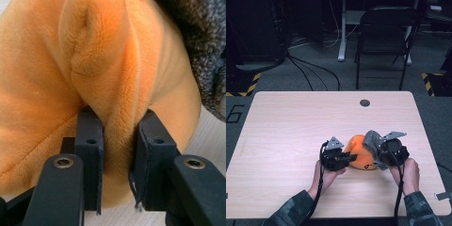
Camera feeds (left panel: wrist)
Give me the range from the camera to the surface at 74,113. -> Roughly 10cm from the viewpoint.
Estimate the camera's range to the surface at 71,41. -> Maybe 8cm.
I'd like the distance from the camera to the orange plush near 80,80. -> Around 8cm.
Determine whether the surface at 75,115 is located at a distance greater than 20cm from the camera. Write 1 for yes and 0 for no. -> 0
